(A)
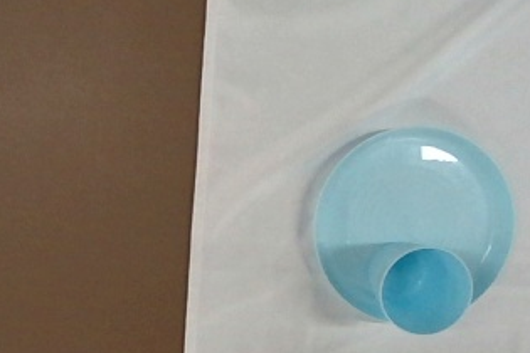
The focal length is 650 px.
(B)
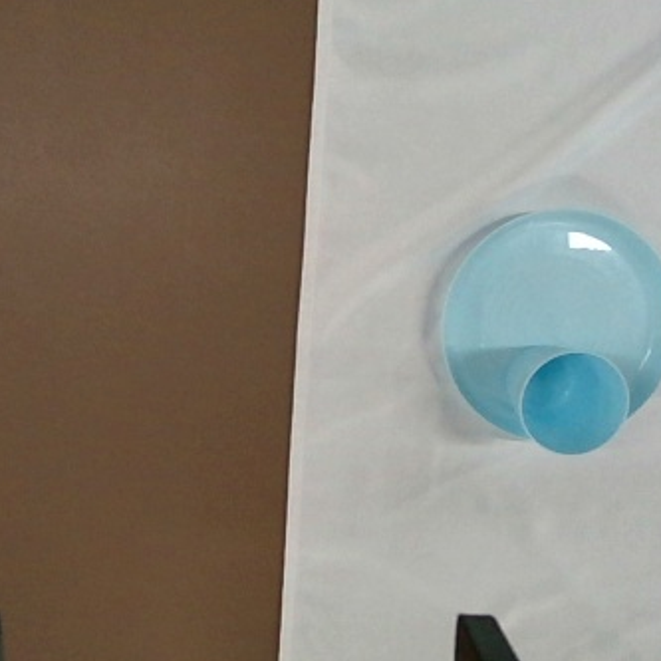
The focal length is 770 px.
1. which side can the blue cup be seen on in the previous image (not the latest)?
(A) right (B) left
(A) right
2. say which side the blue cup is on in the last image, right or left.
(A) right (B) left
(A) right
